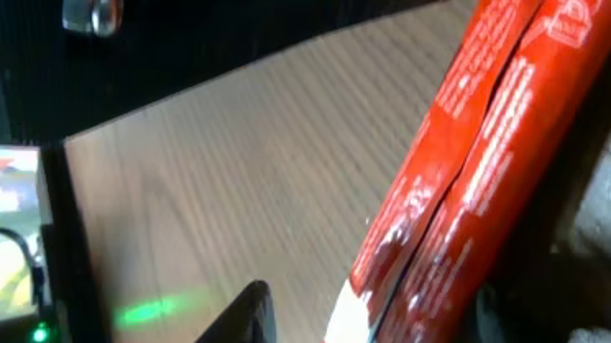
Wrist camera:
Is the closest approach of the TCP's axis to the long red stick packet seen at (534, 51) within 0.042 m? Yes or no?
No.
